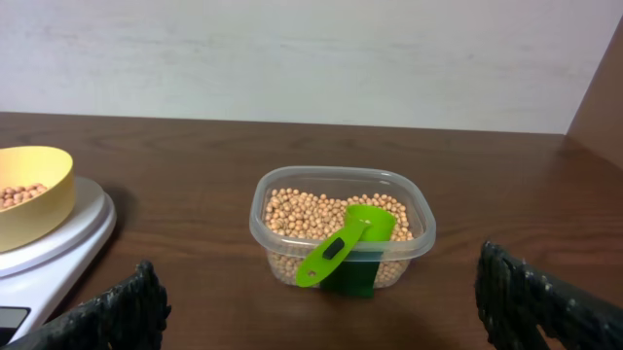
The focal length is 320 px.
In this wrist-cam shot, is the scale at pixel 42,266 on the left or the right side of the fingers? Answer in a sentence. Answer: From the hand's current position, the scale at pixel 42,266 is to the left.
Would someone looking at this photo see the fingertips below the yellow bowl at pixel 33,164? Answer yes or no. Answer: Yes.
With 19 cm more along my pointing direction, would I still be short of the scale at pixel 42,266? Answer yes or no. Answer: no
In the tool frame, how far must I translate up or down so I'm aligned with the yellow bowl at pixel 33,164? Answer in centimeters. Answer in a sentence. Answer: The up/down move of the end effector in its own frame that lines it up with the yellow bowl at pixel 33,164 is 5.4 cm down.
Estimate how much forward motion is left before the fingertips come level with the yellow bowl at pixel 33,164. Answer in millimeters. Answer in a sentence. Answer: Measured along the approach axis, the fingertips are short of the yellow bowl at pixel 33,164 by 221 mm.
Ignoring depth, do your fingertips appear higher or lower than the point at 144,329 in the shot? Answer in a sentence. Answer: The fingertips are higher in the shot.
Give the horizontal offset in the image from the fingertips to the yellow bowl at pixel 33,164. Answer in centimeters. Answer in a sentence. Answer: Compared with the fingertips, the yellow bowl at pixel 33,164 sits off to the side by 28.3 cm left.
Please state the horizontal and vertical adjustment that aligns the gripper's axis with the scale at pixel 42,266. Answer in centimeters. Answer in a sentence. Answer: The in-plane displacement from the gripper axis to the scale at pixel 42,266 amounts to 23.0 cm left and 11.4 cm down.
